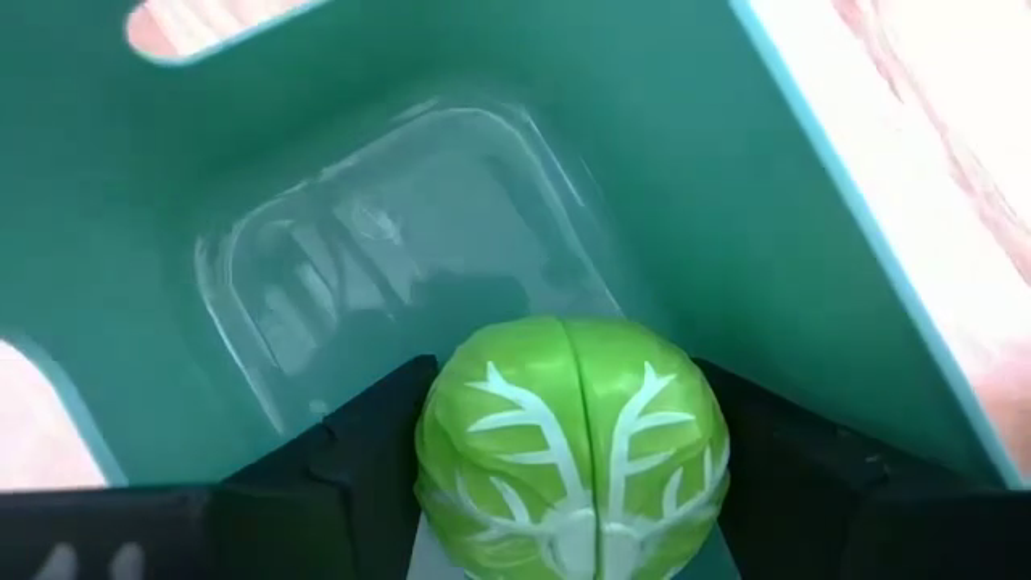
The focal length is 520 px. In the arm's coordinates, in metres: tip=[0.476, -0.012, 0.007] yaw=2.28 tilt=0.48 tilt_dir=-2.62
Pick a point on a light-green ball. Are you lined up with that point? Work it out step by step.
Light-green ball: pixel (574, 448)
Spot straight below the gripper: (567, 386)
Gap right in the image ≈ -0.006 m
Gap up in the image ≈ -0.007 m
Image right, in the arm's axes = (cos(yaw), sin(yaw)) = (cos(2.28), sin(2.28)) = (-0.651, 0.759)
Image up, in the arm's axes = (-sin(yaw), cos(yaw)) = (-0.759, -0.651)
Move = gap right · image right + gap up · image up = -0.006 · (-0.651, 0.759) + (-0.007) · (-0.759, -0.651) = (0.009, 0.000) m
New position = tip + move = (0.476, -0.012) + (0.009, 0.000) = (0.485, -0.012) m
Length of the move = √(0.009² + 0.000²) = 0.009 m
Lined up (within 0.02 m)? 0.009 < 0.02, so yes
